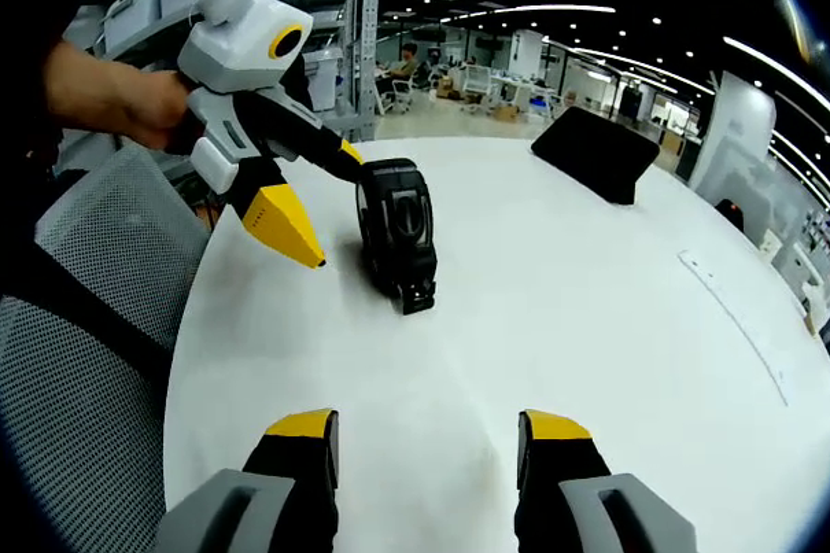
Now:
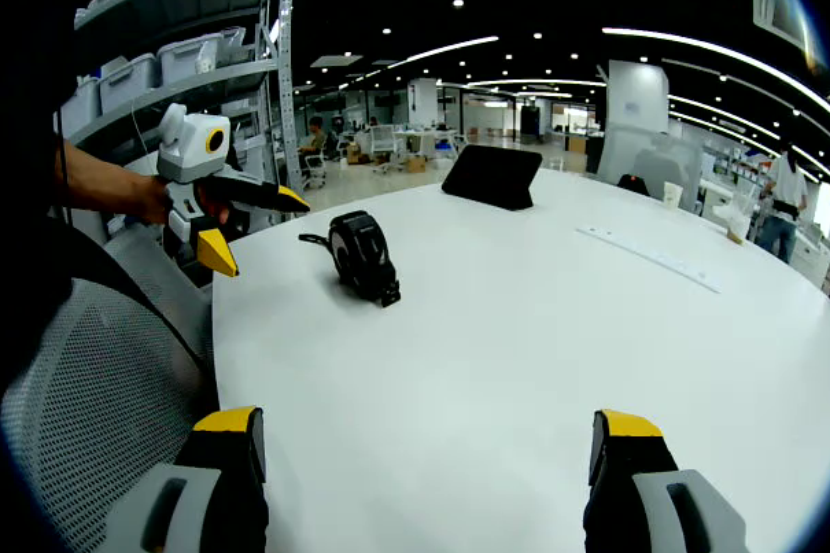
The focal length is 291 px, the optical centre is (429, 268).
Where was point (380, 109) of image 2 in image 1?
[481, 50]
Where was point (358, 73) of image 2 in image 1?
[462, 10]
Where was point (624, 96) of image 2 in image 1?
[731, 113]
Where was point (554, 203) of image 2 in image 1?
[659, 211]
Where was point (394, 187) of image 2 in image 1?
[479, 131]
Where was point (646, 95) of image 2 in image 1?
[752, 120]
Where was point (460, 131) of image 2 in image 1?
[558, 92]
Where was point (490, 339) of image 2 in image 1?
hidden
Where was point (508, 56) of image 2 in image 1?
[621, 33]
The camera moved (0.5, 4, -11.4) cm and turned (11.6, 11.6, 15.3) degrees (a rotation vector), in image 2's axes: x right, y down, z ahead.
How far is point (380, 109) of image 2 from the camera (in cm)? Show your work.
Match in image 1: (481, 50)
Lens distortion: too large to triangulate
Depth by eye ≈ 513.4 cm
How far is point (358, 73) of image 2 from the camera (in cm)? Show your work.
Match in image 1: (462, 10)
Lens distortion: too large to triangulate
Depth by eye ≈ 473.7 cm
